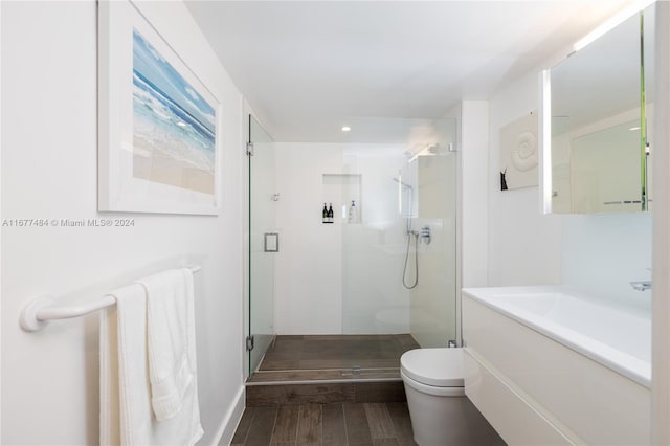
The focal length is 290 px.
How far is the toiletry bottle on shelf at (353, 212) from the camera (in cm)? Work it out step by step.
Edge pixels: (353, 199), (353, 222)
True span ~ 21.0 cm
Span in pixels = 222 - 199 = 23 px
Depth = focal length * true span / span in pixels = 290 * 21.0 / 23 = 264.8 cm
